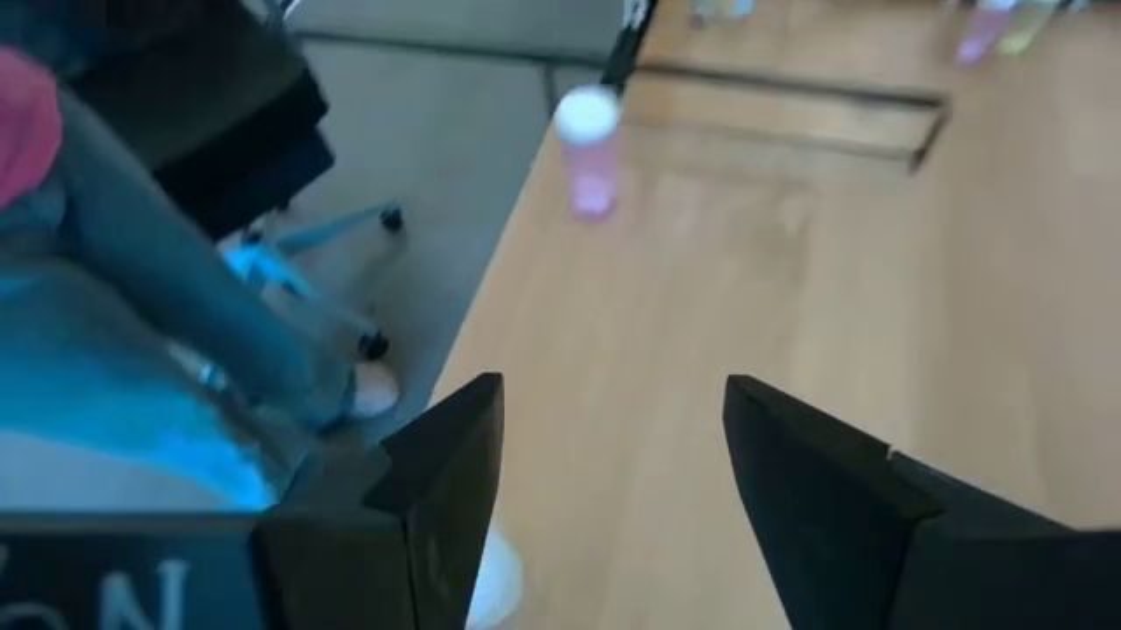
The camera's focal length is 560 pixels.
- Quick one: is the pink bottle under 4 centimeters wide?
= Yes
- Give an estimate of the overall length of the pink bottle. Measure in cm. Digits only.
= 6.5
